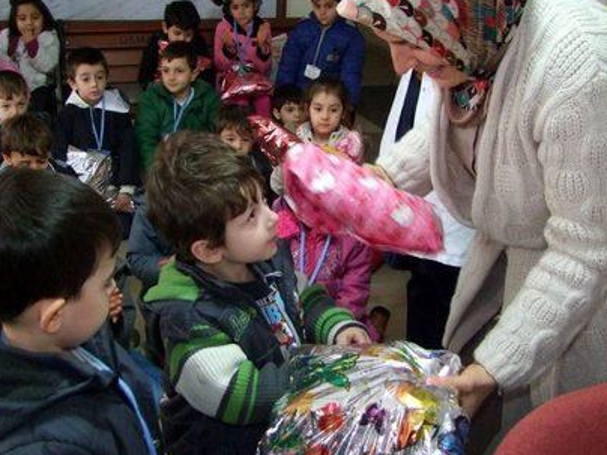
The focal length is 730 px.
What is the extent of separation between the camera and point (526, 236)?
4.05 feet

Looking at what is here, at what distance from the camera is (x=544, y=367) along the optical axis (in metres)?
1.17

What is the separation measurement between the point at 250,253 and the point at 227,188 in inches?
4.9

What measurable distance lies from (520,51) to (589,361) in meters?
0.53

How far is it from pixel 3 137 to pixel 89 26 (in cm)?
254

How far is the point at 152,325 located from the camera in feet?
4.81

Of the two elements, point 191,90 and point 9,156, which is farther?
point 191,90

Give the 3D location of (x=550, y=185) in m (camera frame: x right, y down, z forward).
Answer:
(0.37, -0.06, 1.09)

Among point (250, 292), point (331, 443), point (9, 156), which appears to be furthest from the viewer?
point (9, 156)

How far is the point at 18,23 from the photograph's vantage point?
13.3 ft

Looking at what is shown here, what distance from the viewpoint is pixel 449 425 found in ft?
3.74

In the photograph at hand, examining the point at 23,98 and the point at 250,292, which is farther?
the point at 23,98

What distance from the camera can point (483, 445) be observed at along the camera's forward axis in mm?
1568

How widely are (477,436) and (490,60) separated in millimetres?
832

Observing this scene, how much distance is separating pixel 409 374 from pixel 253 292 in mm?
347

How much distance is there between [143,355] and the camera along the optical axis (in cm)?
212

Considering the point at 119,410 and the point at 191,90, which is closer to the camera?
the point at 119,410

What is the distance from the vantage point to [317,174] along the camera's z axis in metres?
1.43

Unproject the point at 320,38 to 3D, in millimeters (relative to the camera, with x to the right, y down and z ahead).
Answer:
(101, -1113, 4259)

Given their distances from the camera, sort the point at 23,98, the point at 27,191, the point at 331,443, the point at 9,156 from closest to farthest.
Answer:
the point at 27,191 → the point at 331,443 → the point at 9,156 → the point at 23,98

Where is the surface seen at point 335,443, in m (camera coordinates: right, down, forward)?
(0.05, 0.33, 1.16)

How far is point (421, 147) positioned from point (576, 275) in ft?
1.64

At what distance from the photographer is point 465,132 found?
1294 mm
